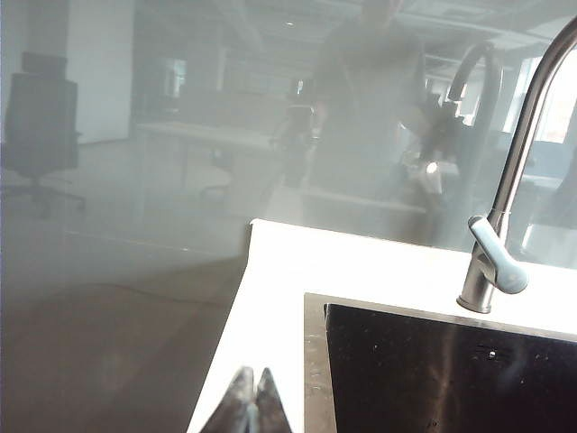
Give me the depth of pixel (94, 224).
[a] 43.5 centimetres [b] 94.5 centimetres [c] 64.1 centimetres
[c] 64.1 centimetres
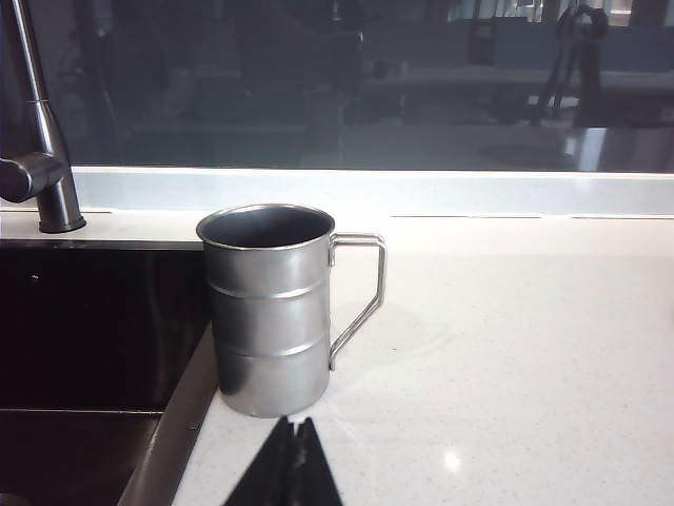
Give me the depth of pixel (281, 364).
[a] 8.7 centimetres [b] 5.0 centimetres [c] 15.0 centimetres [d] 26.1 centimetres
[d] 26.1 centimetres
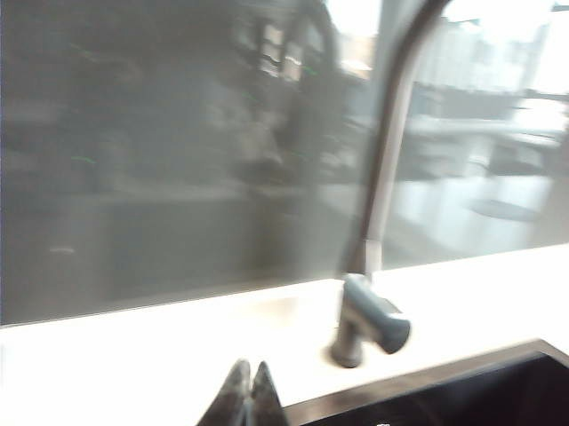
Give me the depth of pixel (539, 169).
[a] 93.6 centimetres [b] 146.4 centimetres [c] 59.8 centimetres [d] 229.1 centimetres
[c] 59.8 centimetres
